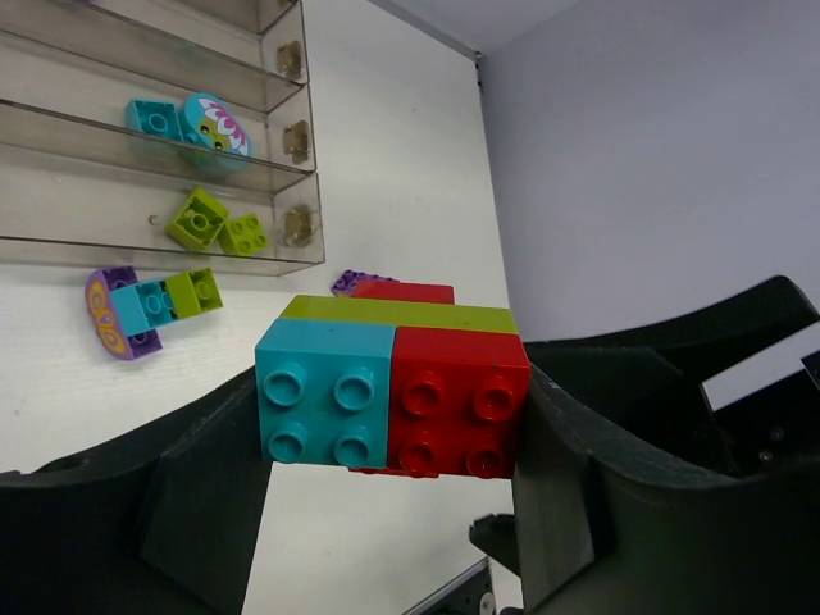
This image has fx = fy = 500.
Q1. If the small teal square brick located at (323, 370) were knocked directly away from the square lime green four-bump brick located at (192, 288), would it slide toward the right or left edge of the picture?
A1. Right

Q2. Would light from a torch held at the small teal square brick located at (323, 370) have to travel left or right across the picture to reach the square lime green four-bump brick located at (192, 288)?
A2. Left

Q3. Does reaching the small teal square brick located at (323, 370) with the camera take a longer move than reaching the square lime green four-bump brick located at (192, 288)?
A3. No

